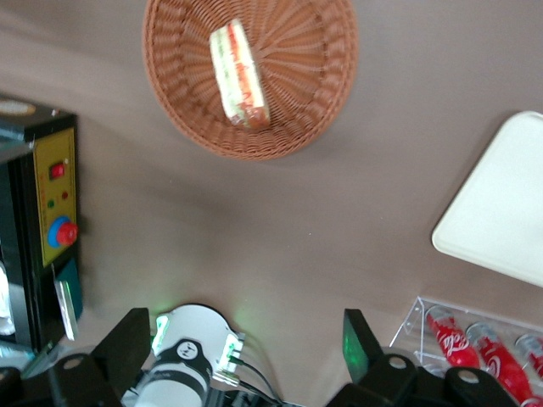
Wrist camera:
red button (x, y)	(69, 234)
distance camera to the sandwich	17 in
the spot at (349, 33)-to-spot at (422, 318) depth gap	10 in
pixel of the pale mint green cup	not in the image
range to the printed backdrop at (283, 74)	printed backdrop not found
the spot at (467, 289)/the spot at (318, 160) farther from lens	the spot at (467, 289)
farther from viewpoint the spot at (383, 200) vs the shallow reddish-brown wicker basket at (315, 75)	the spot at (383, 200)
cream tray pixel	(509, 220)
